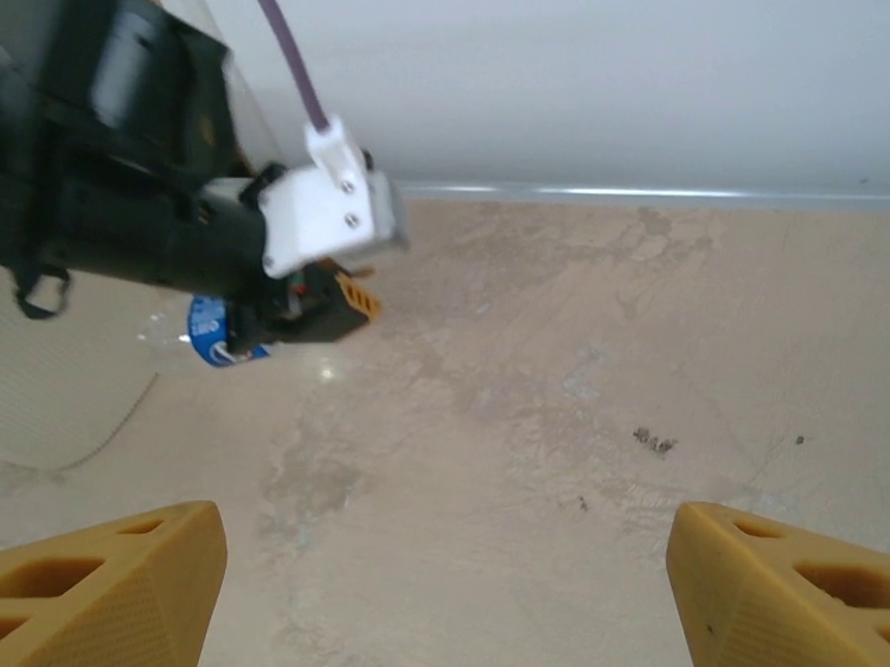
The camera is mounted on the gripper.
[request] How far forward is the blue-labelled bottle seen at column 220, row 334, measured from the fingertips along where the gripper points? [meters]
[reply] Still 0.220 meters.
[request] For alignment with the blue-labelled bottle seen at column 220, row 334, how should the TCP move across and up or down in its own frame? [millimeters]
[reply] Shift 136 millimeters to the left and 77 millimeters down.
